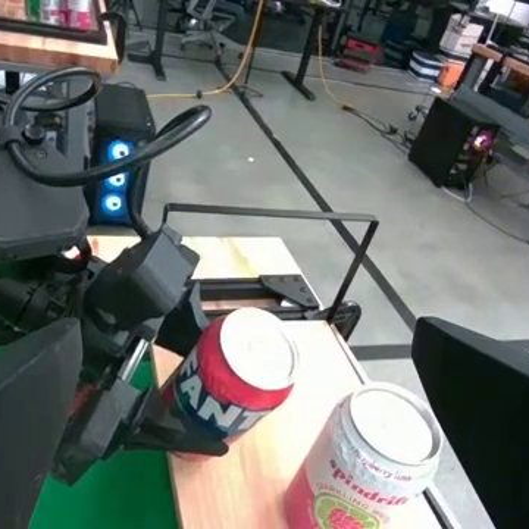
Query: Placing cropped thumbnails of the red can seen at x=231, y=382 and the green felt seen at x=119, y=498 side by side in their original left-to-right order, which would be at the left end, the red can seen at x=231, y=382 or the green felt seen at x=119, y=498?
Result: The green felt
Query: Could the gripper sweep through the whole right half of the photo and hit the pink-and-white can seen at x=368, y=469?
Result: Yes
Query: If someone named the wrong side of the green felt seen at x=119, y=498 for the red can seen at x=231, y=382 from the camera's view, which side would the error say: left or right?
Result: Left
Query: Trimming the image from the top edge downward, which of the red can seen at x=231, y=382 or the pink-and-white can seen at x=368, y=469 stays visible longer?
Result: The pink-and-white can
